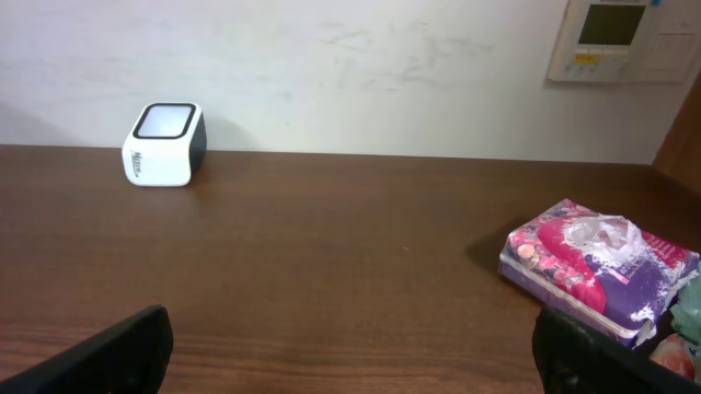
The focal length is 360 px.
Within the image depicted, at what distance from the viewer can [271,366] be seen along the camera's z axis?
26.9 cm

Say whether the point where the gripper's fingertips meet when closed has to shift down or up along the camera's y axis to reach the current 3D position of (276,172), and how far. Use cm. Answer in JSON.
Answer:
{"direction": "up", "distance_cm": 7.2}

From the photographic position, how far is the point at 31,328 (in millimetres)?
290

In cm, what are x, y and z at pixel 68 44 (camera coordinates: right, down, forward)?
(-42.9, -23.3, 54.1)

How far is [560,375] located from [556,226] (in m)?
0.301

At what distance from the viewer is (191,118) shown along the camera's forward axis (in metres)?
0.522

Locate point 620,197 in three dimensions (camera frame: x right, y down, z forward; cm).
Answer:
(40.7, 0.3, 52.4)

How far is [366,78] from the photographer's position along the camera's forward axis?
0.571 m

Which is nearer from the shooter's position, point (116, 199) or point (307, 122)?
point (116, 199)

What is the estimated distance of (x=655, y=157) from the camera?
63.5 centimetres

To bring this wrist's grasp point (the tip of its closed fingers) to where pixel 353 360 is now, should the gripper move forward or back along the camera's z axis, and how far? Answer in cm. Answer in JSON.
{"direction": "forward", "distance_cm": 18.0}

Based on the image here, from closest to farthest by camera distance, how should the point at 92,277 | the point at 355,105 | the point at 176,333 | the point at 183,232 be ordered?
the point at 176,333
the point at 92,277
the point at 183,232
the point at 355,105

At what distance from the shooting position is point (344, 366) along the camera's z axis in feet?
0.888

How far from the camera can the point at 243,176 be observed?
1.769 feet

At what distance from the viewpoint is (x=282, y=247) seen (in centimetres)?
39.4

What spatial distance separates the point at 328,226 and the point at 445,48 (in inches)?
13.33

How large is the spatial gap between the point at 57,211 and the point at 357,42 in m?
0.470

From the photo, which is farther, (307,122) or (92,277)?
(307,122)

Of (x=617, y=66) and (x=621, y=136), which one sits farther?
(x=621, y=136)

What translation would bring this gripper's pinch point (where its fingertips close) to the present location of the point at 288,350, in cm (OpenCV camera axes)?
(-4.6, 8.8, 18.6)

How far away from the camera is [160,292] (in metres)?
0.329

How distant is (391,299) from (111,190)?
1.358 ft

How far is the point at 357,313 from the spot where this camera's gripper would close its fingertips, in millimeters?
232

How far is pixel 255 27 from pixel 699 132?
719 mm

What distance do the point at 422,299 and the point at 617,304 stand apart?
152 millimetres

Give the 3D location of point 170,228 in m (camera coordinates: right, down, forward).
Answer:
(-0.209, 0.038, 0.418)

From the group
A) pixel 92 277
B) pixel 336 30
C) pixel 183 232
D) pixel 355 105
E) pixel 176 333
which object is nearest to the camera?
pixel 176 333
